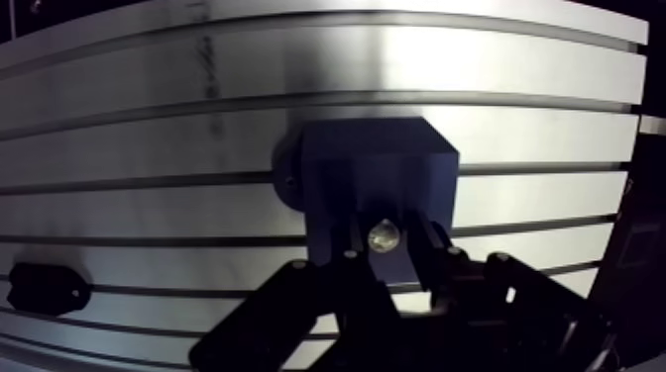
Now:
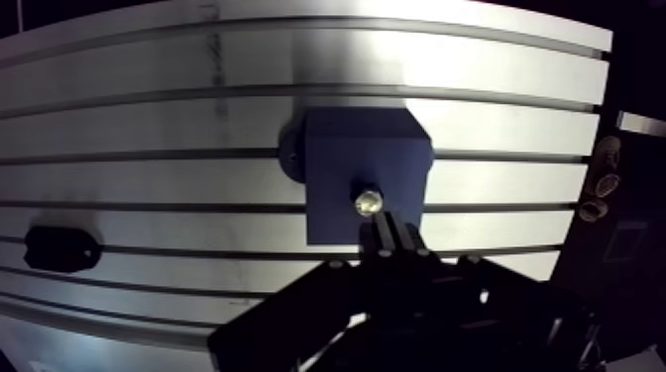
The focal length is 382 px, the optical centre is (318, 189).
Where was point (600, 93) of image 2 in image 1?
[638, 91]
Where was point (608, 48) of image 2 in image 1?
[644, 41]
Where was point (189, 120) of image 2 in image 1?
[176, 142]
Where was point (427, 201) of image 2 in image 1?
[455, 225]
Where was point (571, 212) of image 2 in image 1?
[610, 224]
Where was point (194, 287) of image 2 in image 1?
[194, 329]
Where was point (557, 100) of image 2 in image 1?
[592, 100]
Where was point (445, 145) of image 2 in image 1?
[474, 159]
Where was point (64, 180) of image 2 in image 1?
[45, 213]
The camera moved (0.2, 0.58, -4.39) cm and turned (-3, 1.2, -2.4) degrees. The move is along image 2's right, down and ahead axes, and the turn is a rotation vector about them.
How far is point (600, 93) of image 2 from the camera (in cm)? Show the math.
In image 1: (638, 91)
Lens distortion: too large to triangulate
Depth ≈ 26.2 cm
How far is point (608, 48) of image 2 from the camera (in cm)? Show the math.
In image 1: (644, 41)
Lens distortion: too large to triangulate
Depth ≈ 24.4 cm
